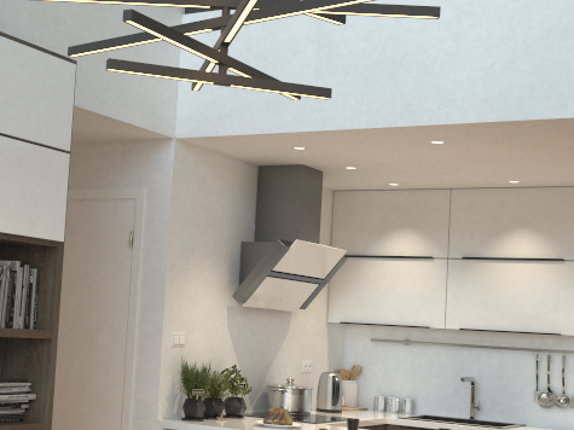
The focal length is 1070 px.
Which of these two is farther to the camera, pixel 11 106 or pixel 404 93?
pixel 404 93

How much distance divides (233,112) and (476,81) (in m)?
1.32

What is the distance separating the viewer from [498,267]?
7.15 meters

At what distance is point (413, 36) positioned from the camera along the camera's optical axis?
5344mm

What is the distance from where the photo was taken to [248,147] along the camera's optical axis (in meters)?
6.13

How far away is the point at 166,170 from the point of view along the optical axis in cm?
593

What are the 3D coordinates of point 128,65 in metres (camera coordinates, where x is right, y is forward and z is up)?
(-0.39, 2.64, 0.37)

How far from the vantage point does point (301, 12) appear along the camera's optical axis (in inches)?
103

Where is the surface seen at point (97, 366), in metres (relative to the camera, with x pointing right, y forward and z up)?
(-1.07, 5.98, -0.86)

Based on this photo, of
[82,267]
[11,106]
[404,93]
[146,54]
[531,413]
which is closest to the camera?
[11,106]

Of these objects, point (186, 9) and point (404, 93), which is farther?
point (186, 9)

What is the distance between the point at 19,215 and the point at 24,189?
0.11 metres

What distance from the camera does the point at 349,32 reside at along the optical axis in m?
5.51

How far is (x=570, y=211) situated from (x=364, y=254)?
1.42 metres

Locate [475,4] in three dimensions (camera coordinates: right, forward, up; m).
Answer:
(0.89, 5.22, 1.00)

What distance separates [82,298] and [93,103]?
133 cm

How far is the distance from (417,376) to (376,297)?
650 millimetres

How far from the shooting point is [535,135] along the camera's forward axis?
5.40m

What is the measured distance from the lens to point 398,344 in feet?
25.4

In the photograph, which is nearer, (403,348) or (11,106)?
(11,106)

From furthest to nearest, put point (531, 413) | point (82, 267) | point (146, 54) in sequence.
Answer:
point (531, 413) > point (82, 267) > point (146, 54)

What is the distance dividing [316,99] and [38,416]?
2170mm

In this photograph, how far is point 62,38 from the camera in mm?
5062
